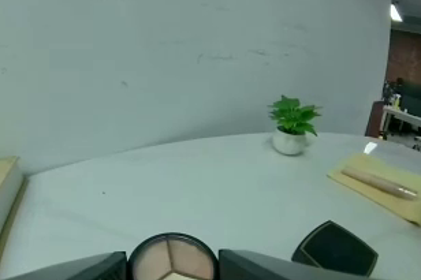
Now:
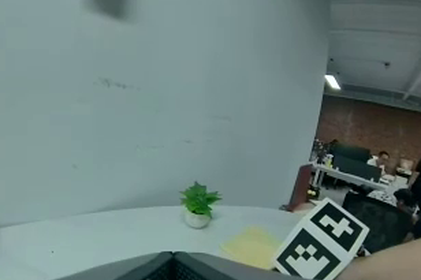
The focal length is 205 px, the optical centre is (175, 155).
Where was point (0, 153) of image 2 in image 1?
[25, 75]
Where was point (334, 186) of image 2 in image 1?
[399, 132]
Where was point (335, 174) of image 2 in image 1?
[403, 116]
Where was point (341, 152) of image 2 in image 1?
[408, 92]
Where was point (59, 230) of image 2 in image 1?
[111, 167]
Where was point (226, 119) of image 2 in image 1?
[299, 29]
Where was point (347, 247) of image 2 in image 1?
moved
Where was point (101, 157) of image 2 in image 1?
[156, 71]
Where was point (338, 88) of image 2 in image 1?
[399, 20]
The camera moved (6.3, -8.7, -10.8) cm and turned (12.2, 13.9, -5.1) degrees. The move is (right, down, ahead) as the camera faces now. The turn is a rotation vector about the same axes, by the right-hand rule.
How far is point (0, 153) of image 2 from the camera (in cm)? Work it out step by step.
Match in image 1: (25, 75)
Lens distortion: too large to triangulate
Estimated depth ≈ 32.6 cm
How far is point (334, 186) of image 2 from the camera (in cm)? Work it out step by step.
Match in image 1: (399, 132)
Lens distortion: too large to triangulate
Estimated depth ≈ 362.3 cm
